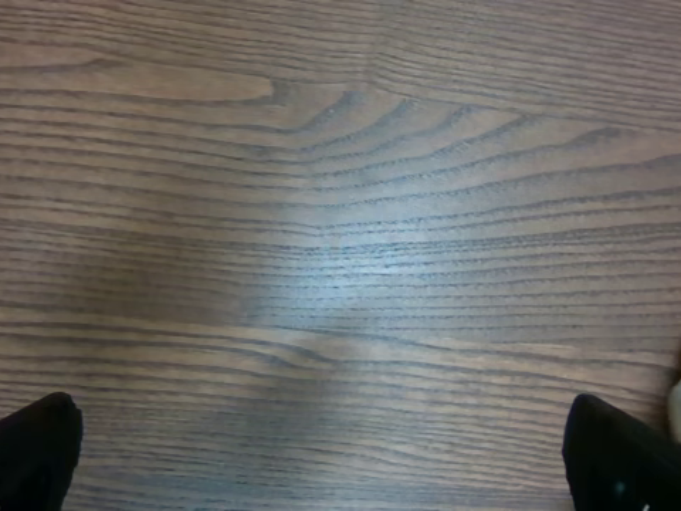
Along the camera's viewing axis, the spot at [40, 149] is 21.1 cm out.
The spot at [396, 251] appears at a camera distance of 23.4 cm.
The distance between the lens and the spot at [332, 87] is 23.5 cm.
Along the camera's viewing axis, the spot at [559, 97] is 25.4 cm out.
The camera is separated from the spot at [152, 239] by 21.6 cm.
